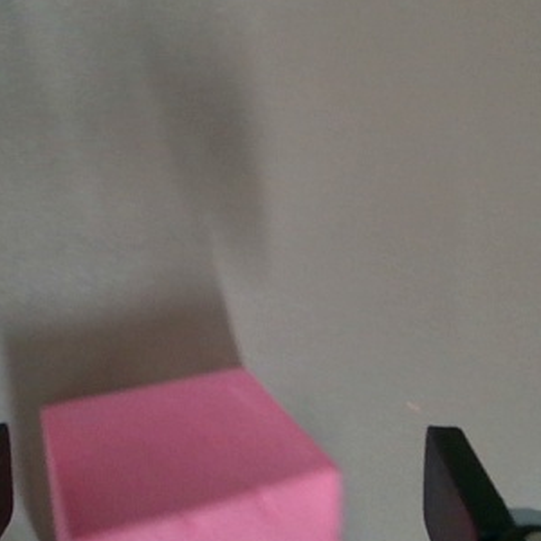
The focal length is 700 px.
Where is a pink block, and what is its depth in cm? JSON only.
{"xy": [197, 500], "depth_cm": 14.8}
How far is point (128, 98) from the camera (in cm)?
18.3
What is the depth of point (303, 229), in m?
0.21
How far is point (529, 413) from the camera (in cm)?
26.0
